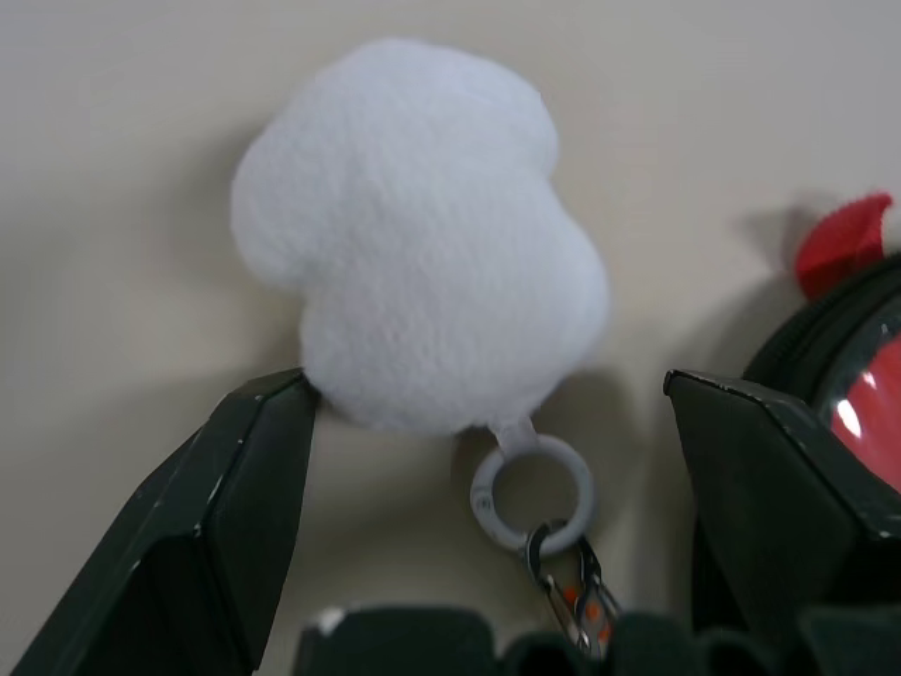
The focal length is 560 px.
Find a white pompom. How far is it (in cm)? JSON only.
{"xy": [424, 231], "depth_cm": 7.8}
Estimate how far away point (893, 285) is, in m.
0.107
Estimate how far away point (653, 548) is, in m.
0.107
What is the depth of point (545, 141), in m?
0.100
